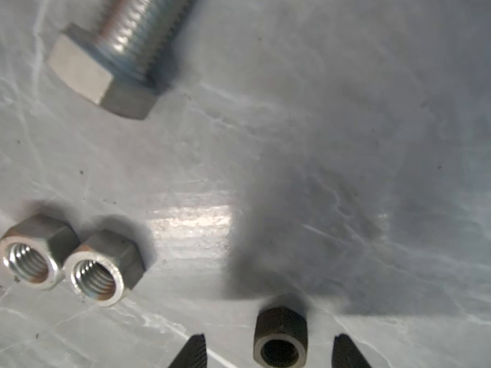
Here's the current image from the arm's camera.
Operator: Quick question: the black nut near 281,326 or the silver screw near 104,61, which is farther from the gripper's fingertips?
Robot: The silver screw.
Operator: does moving the silver nut near 34,247 to the silver screw mean bringing it closer to the camera or farther from the camera?
Robot: Closer.
Operator: Going by the image alone, is the black nut near 281,326 on the right or the left of the silver nut near 34,247?
Robot: Right.
Operator: Is the silver nut near 34,247 located up or down from the silver screw, as seen in the picture?
Robot: Down.
